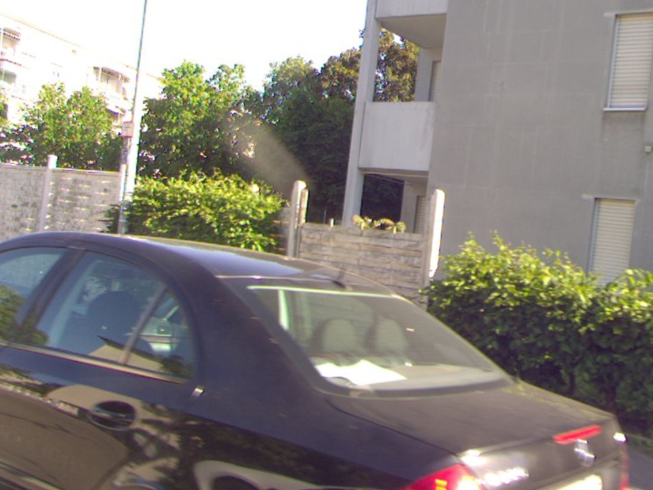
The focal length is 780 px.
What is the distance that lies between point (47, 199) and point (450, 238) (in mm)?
6362

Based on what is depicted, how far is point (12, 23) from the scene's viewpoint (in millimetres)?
71268

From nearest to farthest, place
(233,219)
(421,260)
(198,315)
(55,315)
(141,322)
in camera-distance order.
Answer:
1. (198,315)
2. (55,315)
3. (141,322)
4. (421,260)
5. (233,219)

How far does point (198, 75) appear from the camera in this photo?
1927 inches

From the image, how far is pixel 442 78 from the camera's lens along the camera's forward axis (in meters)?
13.5

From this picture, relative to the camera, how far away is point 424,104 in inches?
636

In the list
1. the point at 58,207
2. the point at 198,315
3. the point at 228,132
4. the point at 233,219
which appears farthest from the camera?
the point at 228,132

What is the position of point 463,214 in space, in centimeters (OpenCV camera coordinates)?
(232, -49, 1302)

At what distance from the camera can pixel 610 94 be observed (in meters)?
11.5

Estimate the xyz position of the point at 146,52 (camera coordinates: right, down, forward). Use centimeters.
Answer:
(-228, -239, 1057)

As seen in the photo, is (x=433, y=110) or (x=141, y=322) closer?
(x=141, y=322)

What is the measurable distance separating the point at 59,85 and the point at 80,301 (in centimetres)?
6498

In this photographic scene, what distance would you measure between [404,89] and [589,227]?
29.4 meters

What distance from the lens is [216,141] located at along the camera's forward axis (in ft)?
146

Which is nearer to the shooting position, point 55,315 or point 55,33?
point 55,315

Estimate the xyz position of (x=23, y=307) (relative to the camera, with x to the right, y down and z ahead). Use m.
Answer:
(-1.14, 0.23, 3.17)

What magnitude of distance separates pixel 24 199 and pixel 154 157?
31985 mm

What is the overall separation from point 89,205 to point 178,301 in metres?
9.59

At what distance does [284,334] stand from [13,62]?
71071 millimetres

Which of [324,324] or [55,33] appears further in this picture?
[55,33]

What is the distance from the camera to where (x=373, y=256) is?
8.43 metres

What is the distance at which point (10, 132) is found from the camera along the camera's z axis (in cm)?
6271

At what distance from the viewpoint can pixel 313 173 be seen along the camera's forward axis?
20.8 metres
